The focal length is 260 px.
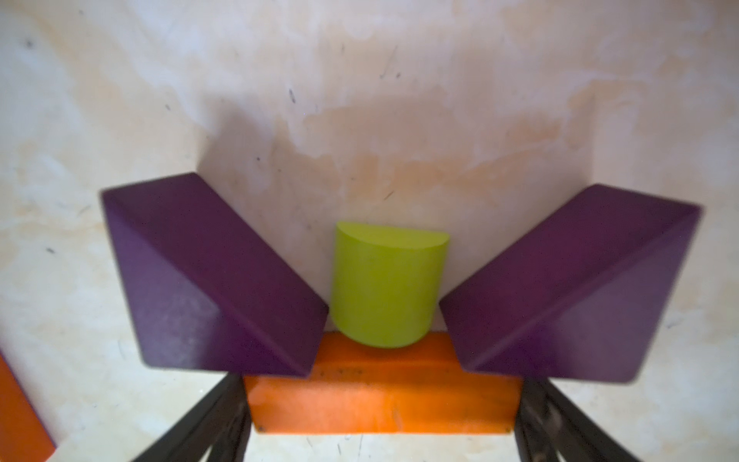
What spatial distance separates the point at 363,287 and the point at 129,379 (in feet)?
0.354

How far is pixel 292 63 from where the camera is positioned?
0.239 feet

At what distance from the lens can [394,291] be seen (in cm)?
7.0

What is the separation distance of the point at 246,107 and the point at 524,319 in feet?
0.301

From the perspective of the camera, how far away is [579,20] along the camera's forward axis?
0.069 meters

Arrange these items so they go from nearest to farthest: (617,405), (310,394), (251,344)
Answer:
(251,344)
(310,394)
(617,405)

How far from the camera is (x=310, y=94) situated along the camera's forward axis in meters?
0.075

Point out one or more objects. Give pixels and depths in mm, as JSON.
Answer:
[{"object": "lime-green half-round wooden stub", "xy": [383, 283], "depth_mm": 70}, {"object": "orange wooden bar", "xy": [380, 400], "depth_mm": 81}]

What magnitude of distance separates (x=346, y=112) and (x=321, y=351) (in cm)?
6.9

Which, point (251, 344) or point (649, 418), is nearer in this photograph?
point (251, 344)

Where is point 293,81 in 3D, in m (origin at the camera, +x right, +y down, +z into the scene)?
(-0.022, -0.039, 0.074)

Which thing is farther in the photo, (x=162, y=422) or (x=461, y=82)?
(x=162, y=422)

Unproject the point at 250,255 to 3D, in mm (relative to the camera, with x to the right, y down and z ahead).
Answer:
(-35, 7, 75)

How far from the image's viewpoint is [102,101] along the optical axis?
76 millimetres

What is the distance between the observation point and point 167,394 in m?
0.105

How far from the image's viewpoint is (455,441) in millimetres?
110

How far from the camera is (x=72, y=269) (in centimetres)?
9.1

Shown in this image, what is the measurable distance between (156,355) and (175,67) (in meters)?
0.072
